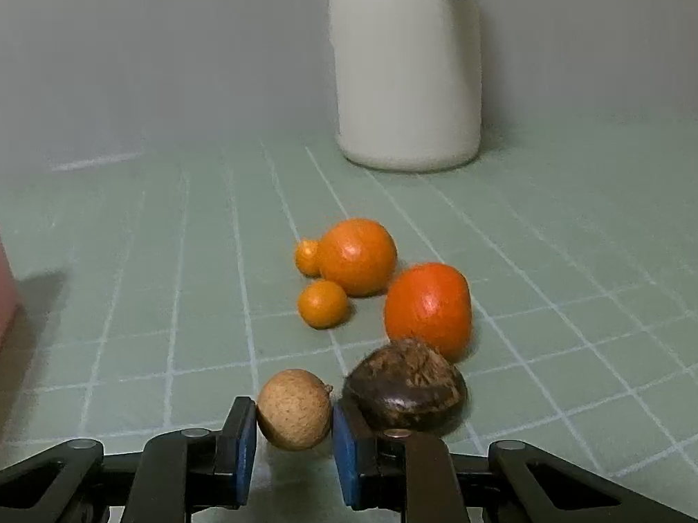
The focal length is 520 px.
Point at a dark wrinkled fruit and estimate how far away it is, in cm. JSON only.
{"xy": [405, 387], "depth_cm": 16.8}
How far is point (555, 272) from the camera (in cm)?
26.2
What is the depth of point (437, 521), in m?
0.07
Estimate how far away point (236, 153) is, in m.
0.50
